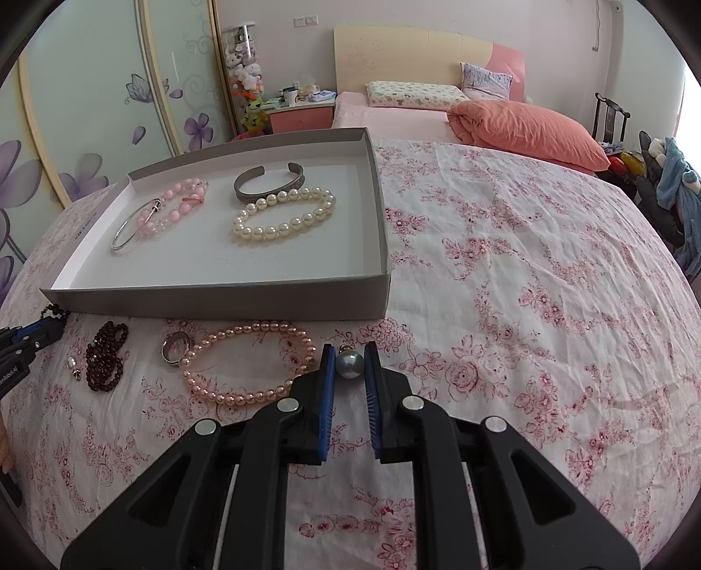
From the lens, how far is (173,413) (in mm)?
108

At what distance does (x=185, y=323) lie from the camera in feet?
0.467

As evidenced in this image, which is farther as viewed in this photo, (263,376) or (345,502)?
(263,376)

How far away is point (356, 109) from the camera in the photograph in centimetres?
133.2

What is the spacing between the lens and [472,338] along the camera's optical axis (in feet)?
0.428

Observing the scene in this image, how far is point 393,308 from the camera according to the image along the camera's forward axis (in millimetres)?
145

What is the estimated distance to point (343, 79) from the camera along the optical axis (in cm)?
154.1

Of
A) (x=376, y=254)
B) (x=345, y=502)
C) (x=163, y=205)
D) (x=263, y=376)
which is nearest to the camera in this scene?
(x=345, y=502)

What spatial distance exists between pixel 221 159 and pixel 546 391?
0.353m

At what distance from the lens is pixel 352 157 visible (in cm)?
25.5

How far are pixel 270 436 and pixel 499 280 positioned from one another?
0.154 m

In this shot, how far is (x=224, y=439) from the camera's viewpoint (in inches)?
2.54

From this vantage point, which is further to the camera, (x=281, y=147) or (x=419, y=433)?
(x=281, y=147)

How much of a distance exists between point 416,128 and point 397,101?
40.0 cm

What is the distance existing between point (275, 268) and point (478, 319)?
0.125 metres

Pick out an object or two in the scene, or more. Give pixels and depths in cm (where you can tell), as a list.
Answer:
- ring (175, 346)
- white pearl bracelet (285, 215)
- grey pearl (350, 364): 11.5 cm
- orange quilt (525, 128): 74.0 cm
- pink pearl bracelet (249, 364)
- tray (219, 302): 12.6 cm

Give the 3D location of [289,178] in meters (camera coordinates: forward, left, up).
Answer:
(0.238, 0.057, 0.100)

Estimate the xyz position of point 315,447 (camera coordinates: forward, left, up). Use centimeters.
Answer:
(6.3, 0.9, -4.4)
